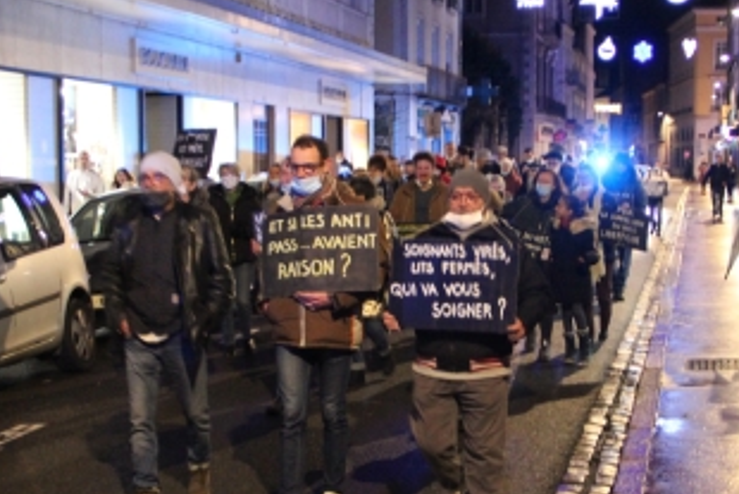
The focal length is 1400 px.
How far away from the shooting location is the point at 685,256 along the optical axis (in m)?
25.4

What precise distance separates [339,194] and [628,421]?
3.54 m

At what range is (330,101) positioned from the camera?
3470 cm

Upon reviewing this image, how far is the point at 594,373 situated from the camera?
11.9 meters

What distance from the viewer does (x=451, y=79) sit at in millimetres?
47252

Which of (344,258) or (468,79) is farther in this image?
(468,79)

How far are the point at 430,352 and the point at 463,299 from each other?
316 millimetres

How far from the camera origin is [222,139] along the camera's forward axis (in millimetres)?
27364

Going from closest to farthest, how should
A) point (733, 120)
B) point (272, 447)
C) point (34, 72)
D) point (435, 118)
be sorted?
point (272, 447)
point (34, 72)
point (435, 118)
point (733, 120)

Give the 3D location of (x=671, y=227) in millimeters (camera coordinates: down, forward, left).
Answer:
(-491, 35509, -7712)

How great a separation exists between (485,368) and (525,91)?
210ft

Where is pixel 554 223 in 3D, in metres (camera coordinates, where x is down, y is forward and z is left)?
(-0.21, 12.11, -1.61)

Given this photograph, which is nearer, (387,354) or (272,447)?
(272,447)

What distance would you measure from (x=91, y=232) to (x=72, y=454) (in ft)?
22.8

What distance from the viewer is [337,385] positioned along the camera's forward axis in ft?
22.6

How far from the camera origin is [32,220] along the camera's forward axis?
12.1m

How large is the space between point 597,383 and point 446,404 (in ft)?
16.9

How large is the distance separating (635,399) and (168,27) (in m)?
15.3

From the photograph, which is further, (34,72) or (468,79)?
(468,79)

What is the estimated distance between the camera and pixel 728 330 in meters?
14.6

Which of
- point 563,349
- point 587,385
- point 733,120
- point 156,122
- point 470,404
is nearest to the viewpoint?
point 470,404

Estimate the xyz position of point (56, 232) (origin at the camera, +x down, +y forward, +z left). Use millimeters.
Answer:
(-120, 12357, 2733)

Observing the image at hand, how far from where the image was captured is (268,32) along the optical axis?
25812 mm
